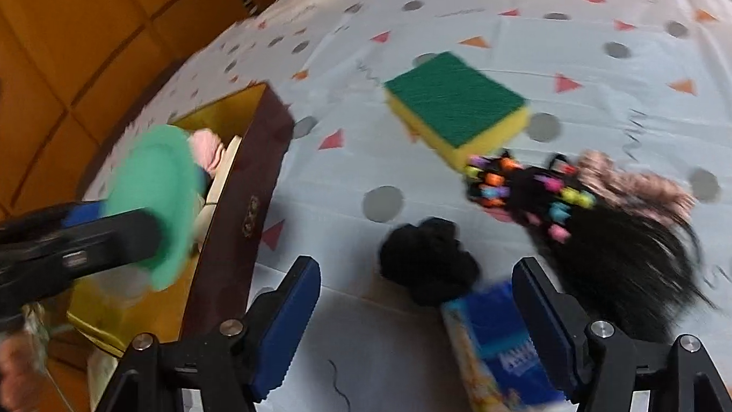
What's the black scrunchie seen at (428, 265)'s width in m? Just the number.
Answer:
0.044
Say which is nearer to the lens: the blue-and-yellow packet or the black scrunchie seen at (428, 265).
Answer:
blue-and-yellow packet
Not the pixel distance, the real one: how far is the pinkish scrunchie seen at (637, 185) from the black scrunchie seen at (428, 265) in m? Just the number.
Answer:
0.141
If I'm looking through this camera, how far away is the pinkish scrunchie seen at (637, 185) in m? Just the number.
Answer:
0.177
